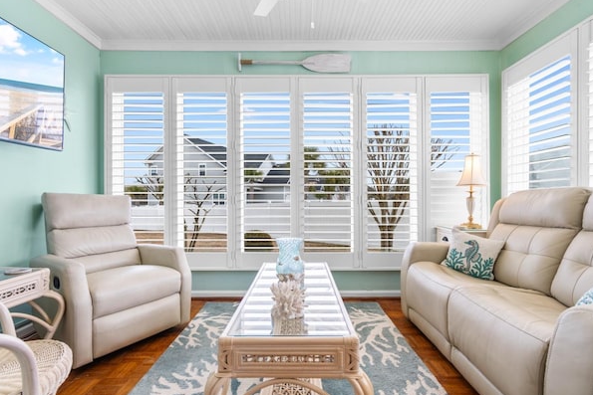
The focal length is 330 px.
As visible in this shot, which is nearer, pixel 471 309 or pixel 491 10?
pixel 471 309

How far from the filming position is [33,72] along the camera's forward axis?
2.39 meters

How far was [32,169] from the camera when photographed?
2544 millimetres

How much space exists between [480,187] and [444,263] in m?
1.17

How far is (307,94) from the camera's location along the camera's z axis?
3.40 m

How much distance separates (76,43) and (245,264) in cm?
267

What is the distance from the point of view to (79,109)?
124 inches

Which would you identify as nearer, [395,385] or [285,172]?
[395,385]

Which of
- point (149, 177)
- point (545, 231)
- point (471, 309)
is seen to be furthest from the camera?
point (149, 177)

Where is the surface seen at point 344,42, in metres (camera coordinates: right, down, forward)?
(0.50, -1.63, 3.43)

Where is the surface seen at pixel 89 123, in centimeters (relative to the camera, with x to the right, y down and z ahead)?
(-210, -75, 330)

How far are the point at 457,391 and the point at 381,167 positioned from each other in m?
2.11

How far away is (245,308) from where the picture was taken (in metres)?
1.62

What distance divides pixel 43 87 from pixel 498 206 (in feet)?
12.3

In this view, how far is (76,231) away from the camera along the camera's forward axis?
8.32 ft

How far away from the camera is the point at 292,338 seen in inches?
50.1

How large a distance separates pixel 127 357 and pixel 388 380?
1.69 meters

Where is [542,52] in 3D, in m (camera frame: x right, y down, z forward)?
(2.09, -1.24, 2.80)

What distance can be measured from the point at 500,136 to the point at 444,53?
105 centimetres

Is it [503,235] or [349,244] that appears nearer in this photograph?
[503,235]

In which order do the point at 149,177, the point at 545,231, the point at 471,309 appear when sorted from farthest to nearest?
the point at 149,177 → the point at 545,231 → the point at 471,309

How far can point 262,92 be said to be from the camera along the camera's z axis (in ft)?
11.1

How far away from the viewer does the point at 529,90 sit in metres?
2.97
